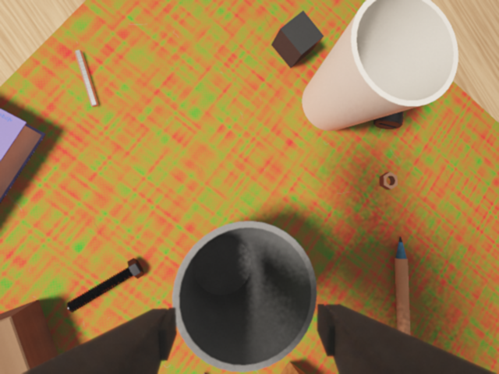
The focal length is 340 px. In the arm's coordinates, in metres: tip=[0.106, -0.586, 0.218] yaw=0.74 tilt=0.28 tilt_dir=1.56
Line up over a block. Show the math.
Block: at (24, 339)
Where the gripper would land: (209, 261)
Error right in the image ≈ -0.110 m
Error up in the image ≈ -0.035 m
Image right, in the arm's axes = (cos(yaw), sin(yaw)) = (cos(0.74), sin(0.74)) = (0.738, 0.674)
Image up, in the arm's axes = (-sin(yaw), cos(yaw)) = (-0.674, 0.738)
Move = error right × image right + error up × image up = -0.110 × (0.738, 0.674) + (-0.035) × (-0.674, 0.738) = (-0.058, -0.100) m
Target = tip + move = (0.106, -0.586) + (-0.058, -0.100) = (0.048, -0.686) m
Distance to move = √((-0.058)² + (-0.100)²) = 0.116 m
Lined up already (within 0.02 m)? 0.116 ≥ 0.02, so no
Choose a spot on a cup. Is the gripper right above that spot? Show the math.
Cup: at (244, 296)
Where the gripper would land: (209, 261)
Error right in the image ≈ 0.022 m
Error up in the image ≈ -0.023 m
Image right, in the arm's axes = (cos(yaw), sin(yaw)) = (cos(0.74), sin(0.74)) = (0.738, 0.674)
Image up, in the arm's axes = (-sin(yaw), cos(yaw)) = (-0.674, 0.738)
Move = error right × image right + error up × image up = 0.022 × (0.738, 0.674) + (-0.023) × (-0.674, 0.738) = (0.032, -0.002) m
Target = tip + move = (0.106, -0.586) + (0.032, -0.002) = (0.138, -0.588) m
Distance to move = √(0.032² + (-0.002)²) = 0.032 m
Lined up (within 0.02 m)? 0.032 ≥ 0.02, so no
